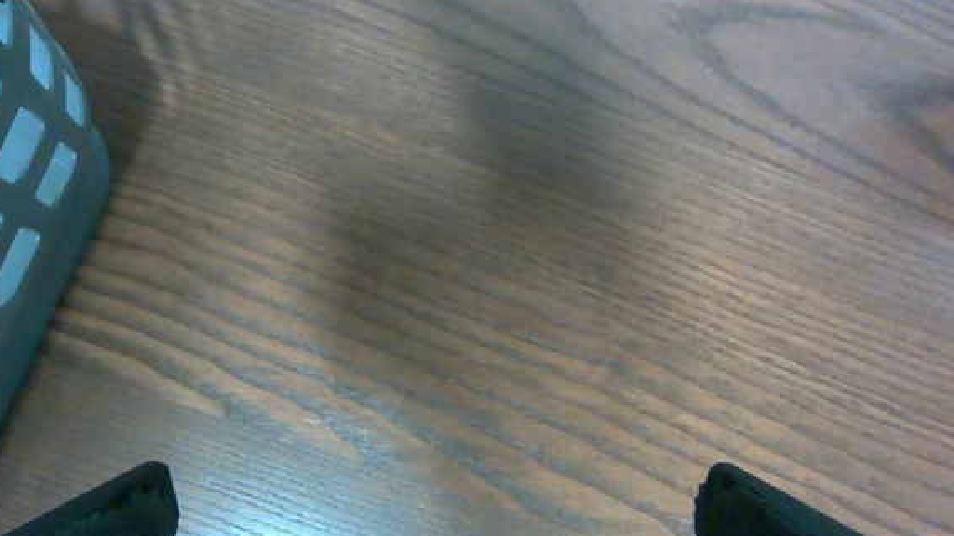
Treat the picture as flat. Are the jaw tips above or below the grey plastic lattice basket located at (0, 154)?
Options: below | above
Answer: below
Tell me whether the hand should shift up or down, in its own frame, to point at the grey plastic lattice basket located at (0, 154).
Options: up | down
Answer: up
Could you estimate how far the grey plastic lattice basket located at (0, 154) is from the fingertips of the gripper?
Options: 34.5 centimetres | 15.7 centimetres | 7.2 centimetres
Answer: 15.7 centimetres
